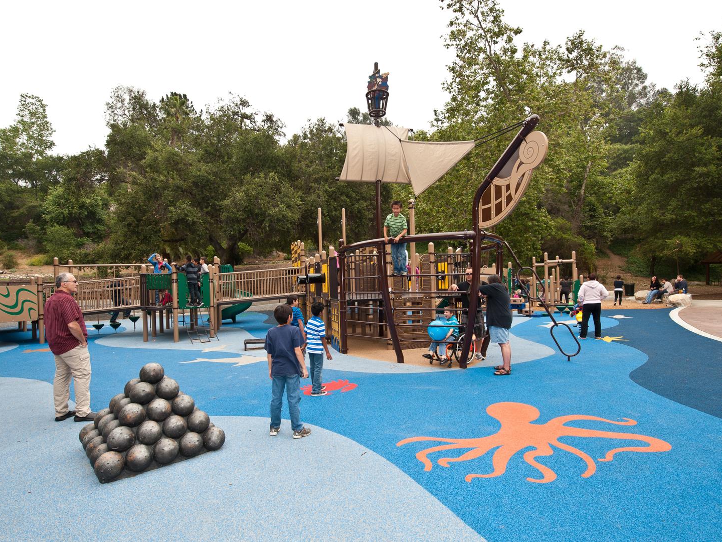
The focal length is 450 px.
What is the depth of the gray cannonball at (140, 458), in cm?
417.6
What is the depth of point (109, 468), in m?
4.031
